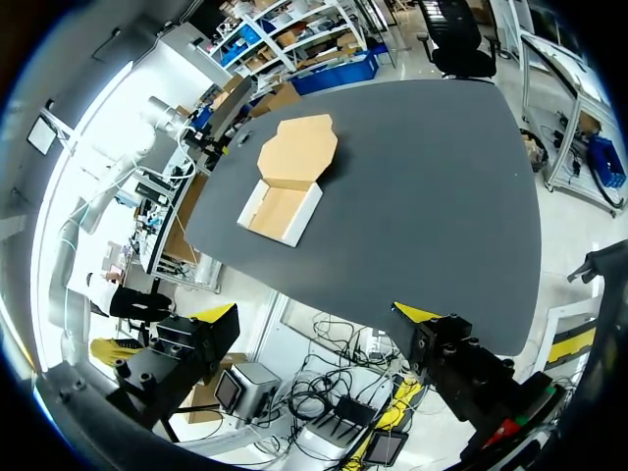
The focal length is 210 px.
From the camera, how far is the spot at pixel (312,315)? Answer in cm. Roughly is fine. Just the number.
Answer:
118
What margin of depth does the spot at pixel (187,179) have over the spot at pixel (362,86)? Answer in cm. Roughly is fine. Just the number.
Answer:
80
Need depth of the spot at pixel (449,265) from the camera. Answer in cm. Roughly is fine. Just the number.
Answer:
27
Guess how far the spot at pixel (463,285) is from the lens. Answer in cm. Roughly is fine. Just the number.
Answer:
25
